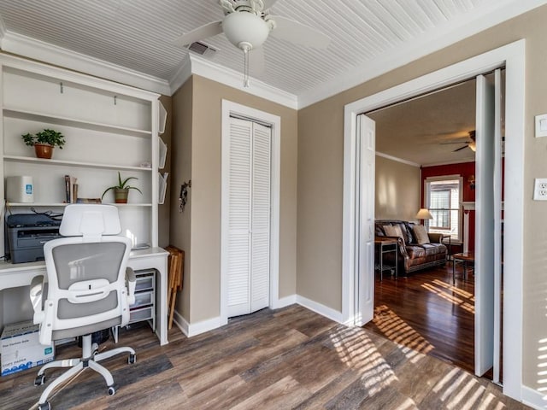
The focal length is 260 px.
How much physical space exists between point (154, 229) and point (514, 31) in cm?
320

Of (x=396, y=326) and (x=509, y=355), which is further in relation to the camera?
(x=396, y=326)

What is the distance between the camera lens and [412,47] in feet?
7.21

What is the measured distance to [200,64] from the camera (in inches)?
98.6

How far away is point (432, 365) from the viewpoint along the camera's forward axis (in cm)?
206

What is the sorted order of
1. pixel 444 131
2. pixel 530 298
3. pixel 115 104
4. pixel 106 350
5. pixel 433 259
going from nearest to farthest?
1. pixel 530 298
2. pixel 106 350
3. pixel 115 104
4. pixel 444 131
5. pixel 433 259

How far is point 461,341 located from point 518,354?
2.84ft

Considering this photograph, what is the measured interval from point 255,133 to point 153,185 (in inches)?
48.7

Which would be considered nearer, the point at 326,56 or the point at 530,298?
the point at 530,298

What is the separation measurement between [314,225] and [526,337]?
6.40 feet

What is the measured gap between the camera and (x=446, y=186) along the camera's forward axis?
7051 millimetres

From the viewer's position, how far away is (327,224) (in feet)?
9.69

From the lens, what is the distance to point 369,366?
6.75 feet

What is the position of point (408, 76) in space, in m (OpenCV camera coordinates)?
(1.17, -1.11, 2.25)

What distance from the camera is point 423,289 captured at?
4.03 meters

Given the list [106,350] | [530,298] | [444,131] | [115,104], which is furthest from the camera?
[444,131]

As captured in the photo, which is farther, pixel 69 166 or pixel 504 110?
pixel 69 166

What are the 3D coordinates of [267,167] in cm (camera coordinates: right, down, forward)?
(-7, -45, 314)

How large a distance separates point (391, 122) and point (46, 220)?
4.34m

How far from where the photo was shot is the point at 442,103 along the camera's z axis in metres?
3.31

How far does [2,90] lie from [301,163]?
2.79 metres

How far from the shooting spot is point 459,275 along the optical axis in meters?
4.89

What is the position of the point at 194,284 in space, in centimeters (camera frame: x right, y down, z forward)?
(-76, 77, 252)
